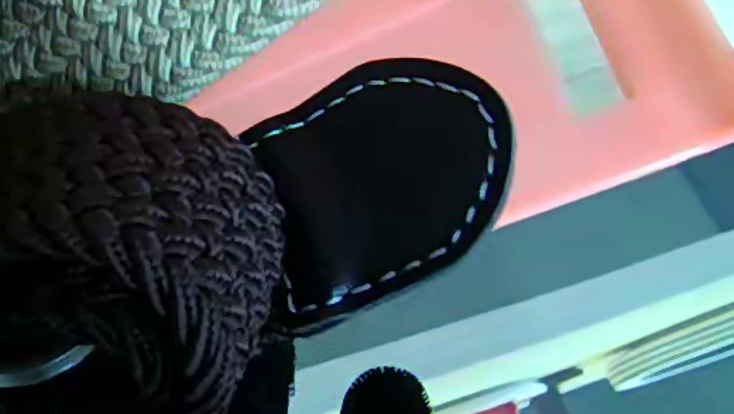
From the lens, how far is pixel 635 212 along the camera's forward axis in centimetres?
64.2

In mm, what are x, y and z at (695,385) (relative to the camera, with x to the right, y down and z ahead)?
(224, 125, 604)

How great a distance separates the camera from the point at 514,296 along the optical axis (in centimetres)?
58.3

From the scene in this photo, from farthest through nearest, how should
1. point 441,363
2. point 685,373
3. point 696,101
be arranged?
point 685,373 > point 441,363 > point 696,101

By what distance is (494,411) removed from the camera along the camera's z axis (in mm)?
546

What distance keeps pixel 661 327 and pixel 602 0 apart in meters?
0.481

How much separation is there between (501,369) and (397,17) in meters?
0.415

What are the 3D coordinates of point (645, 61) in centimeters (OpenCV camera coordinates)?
(5.5, -3.0, 17.4)

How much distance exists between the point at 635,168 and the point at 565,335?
430 millimetres

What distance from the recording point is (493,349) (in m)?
0.561

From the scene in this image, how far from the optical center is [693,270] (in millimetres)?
638

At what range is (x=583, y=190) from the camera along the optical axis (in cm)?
17.5

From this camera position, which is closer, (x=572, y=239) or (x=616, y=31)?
(x=616, y=31)

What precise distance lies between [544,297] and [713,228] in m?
0.159

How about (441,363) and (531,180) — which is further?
(441,363)

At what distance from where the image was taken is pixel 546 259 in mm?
603

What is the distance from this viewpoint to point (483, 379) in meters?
0.551

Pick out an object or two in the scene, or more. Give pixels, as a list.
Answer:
- dark brown braided roll (122, 223)
